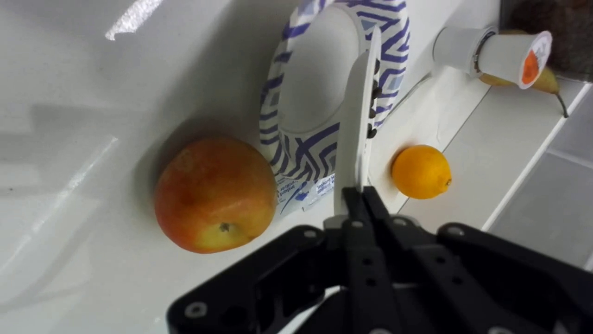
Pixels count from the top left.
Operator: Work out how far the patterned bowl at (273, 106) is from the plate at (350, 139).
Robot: 81 mm
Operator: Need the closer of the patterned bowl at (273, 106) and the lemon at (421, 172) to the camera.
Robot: the patterned bowl
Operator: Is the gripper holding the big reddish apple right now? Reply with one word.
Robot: No
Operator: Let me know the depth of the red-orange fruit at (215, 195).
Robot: 200 mm
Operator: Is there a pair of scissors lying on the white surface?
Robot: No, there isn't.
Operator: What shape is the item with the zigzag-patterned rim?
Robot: It is round, like a plate or shallow bowl.
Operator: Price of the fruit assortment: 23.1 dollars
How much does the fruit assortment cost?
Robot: 23.1 dollars
